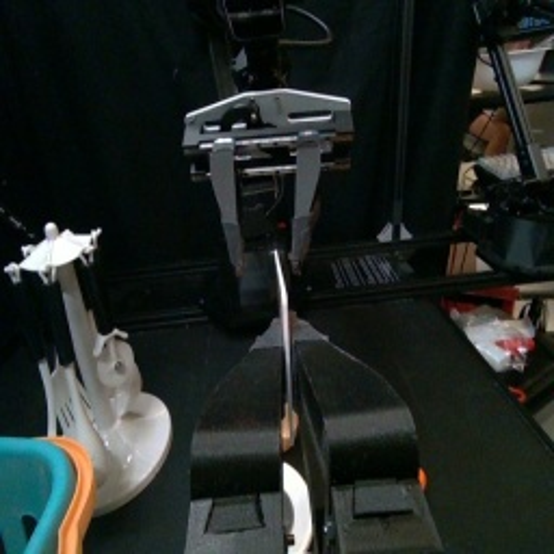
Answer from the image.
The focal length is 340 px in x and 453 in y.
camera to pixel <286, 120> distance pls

0.261 metres

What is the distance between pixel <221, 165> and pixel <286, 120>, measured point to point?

0.057 metres

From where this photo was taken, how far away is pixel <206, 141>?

0.270 metres

